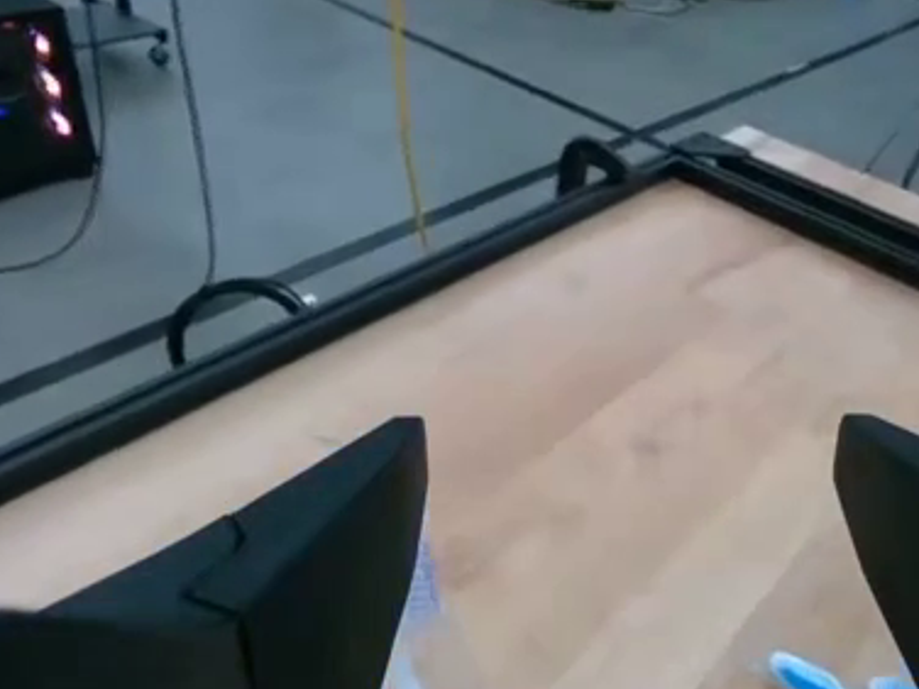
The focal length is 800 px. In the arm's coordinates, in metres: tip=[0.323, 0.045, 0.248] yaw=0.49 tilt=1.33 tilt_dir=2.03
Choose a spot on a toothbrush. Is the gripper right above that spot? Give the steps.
Toothbrush: at (800, 675)
Going straight down, the gripper lands: below the picture
Error right in the picture ~ 0.139 m
Error up in the picture ~ 0.123 m
Picture right, in the arm's axes = (cos(yaw), sin(yaw)) = (cos(0.49), sin(0.49)) = (0.882, 0.471)
Picture up, in the arm's axes = (-sin(yaw), cos(yaw)) = (-0.471, 0.882)
Move = error right * picture right + error up * picture up = 0.139 * (0.882, 0.471) + 0.123 * (-0.471, 0.882) = (0.065, 0.174) m
Goal = tip + move = (0.323, 0.045) + (0.065, 0.174) = (0.388, 0.219) m
Distance to move = sqrt(0.065**2 + 0.174**2) = 0.186 m
Lined up (within 0.02 m)? 0.186 >= 0.02, so no
